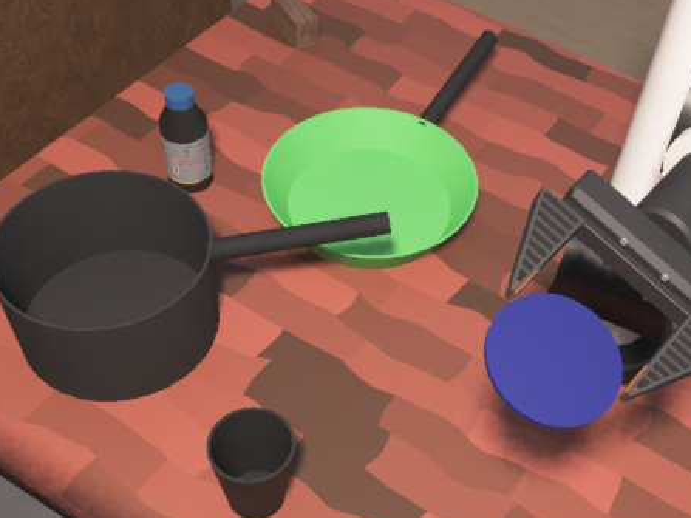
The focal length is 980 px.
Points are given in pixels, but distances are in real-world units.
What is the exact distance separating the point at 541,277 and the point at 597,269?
17.0 centimetres

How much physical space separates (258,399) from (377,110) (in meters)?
0.402

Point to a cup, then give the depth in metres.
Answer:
(252,456), 0.887 metres

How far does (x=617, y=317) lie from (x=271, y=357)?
1.126 feet

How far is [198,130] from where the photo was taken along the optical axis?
1.082 m

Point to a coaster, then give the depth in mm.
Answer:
(552, 361), 570 mm

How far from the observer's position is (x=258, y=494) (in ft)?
2.691

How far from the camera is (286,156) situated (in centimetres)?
114.4

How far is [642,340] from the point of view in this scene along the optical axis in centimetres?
96.6

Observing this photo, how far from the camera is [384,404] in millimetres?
954

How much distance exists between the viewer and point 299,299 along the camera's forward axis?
104.1 cm

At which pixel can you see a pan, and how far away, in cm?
(377, 173), 116.4 cm

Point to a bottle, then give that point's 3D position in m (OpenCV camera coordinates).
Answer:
[186,139], at (-0.170, -0.127, 1.082)

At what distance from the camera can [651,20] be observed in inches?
101.75

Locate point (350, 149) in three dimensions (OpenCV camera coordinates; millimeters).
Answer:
(6, -131, 1190)

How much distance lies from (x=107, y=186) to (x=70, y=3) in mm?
499

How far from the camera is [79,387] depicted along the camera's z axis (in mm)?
938

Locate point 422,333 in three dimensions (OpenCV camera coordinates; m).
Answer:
(0.080, 0.077, 1.013)
